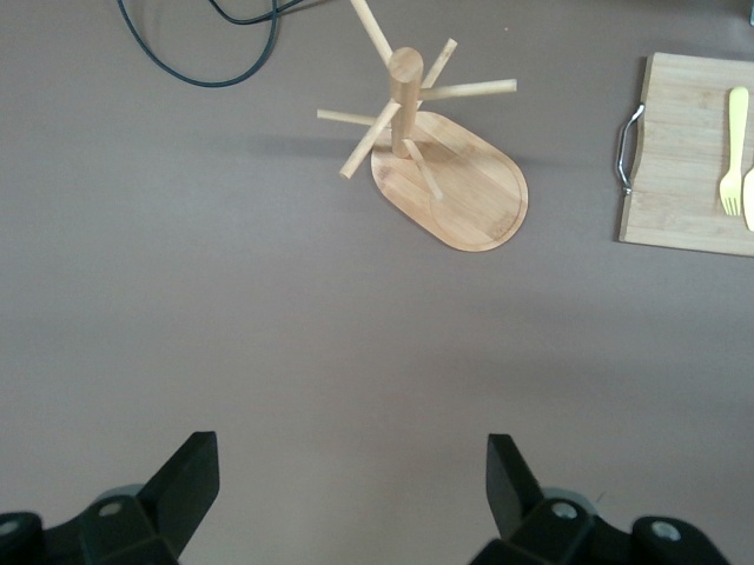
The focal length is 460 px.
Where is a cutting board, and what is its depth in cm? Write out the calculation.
Position in the image: (674, 208)
Endpoints: (686, 249), (706, 58)
Size in pixels = √((706 - 686)² + (249 - 58)²) = 192 px
Physical size ≈ 24.0 cm
Distance from the camera = focal length · physical size / size in pixels = 460 · 24.0 / 192 = 57.5 cm
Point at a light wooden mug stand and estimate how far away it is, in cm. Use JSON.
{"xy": [460, 187], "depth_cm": 60.0}
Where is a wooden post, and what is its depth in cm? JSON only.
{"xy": [404, 65], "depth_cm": 31.6}
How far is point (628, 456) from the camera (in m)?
0.633
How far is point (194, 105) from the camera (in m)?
0.607
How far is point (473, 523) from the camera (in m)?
0.647
